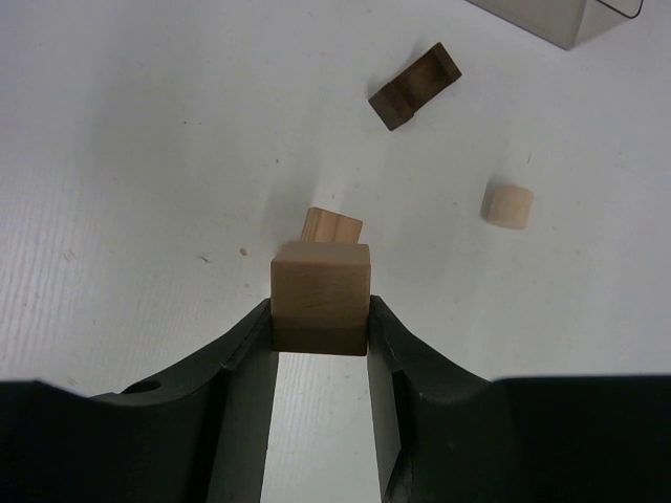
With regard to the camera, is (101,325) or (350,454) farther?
(350,454)

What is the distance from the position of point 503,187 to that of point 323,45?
177mm

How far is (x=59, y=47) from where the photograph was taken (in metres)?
0.263

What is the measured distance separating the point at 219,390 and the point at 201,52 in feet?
0.903

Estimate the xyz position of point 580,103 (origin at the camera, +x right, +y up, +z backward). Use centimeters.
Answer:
(21.5, 13.4, -36.3)

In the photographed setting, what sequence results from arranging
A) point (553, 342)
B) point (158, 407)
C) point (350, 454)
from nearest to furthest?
point (158, 407) → point (350, 454) → point (553, 342)

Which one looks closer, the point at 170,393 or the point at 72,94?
the point at 170,393

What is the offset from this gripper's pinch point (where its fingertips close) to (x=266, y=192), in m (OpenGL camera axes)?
(-0.046, 0.064, -0.152)

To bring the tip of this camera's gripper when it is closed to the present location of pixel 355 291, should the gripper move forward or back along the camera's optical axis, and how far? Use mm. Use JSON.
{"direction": "back", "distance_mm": 19}

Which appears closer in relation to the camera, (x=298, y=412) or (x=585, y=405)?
(x=585, y=405)

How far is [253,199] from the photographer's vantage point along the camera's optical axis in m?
0.299

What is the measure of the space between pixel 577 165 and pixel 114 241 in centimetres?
38.2

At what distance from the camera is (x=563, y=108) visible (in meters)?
0.360

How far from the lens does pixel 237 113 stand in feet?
0.960

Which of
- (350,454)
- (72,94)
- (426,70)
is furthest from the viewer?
(350,454)

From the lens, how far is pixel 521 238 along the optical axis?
0.357 m

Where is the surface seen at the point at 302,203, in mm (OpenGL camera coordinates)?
(-26, 38, -308)

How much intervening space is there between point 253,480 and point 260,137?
0.243 metres

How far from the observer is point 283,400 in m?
0.314

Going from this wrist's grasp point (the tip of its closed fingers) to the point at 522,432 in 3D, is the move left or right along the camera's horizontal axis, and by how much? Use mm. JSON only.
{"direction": "right", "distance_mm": 19}

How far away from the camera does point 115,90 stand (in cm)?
27.3

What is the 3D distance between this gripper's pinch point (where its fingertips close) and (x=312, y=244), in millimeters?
24

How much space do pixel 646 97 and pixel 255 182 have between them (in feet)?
1.208

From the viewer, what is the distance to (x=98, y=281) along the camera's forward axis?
27.7 centimetres

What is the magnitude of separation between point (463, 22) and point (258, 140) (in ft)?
0.635

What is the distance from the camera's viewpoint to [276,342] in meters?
0.133

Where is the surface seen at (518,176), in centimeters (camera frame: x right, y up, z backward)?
(15.5, 6.7, -35.3)
